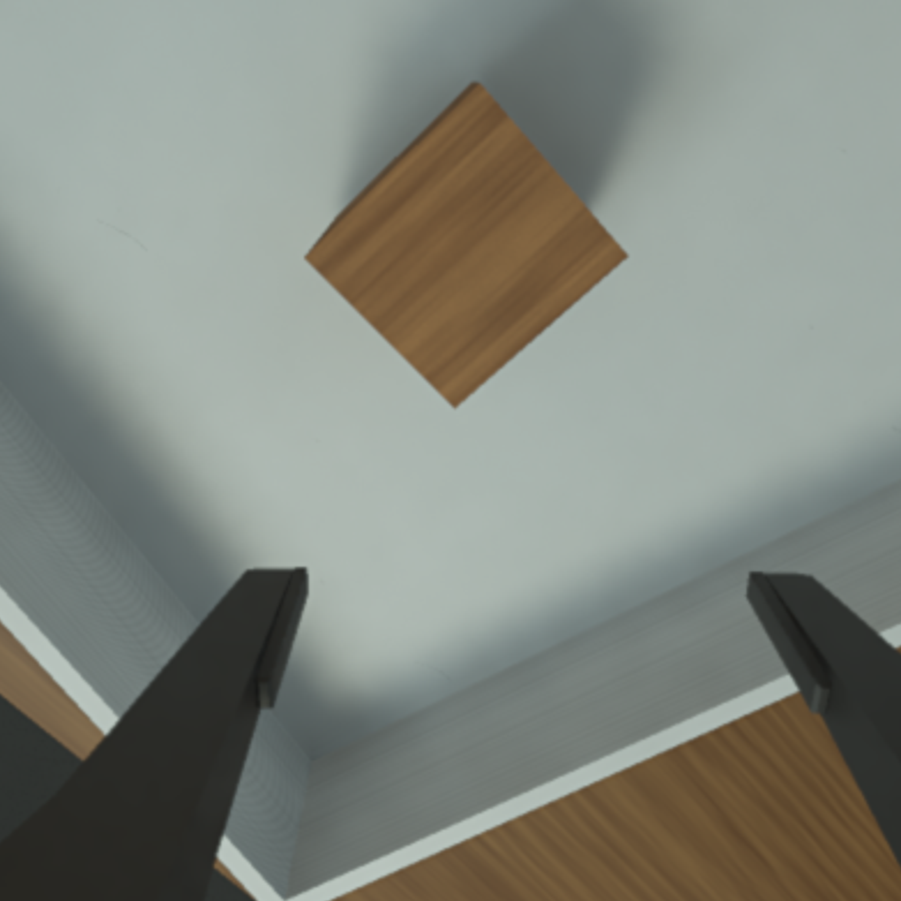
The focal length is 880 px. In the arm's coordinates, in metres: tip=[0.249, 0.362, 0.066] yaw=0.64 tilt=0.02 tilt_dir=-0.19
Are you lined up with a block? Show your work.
Block: at (464, 247)
Where the gripper would land: (484, 310)
Offset right in the picture ≈ -0.008 m
Offset up in the picture ≈ 0.031 m
Picture right, in the arm's axes = (cos(yaw), sin(yaw)) = (cos(0.64), sin(0.64)) = (0.802, 0.597)
Picture up, in the arm's axes = (-sin(yaw), cos(yaw)) = (-0.597, 0.802)
Move = offset right × picture right + offset up × picture up = -0.008 × (0.802, 0.597) + 0.031 × (-0.597, 0.802) = (-0.025, 0.020) m
New position = tip + move = (0.249, 0.362) + (-0.025, 0.020) = (0.224, 0.382) m
Length of the move = √((-0.025)² + 0.020²) = 0.032 m
Lined up (within 0.02 m)? 0.032 ≥ 0.02, so no
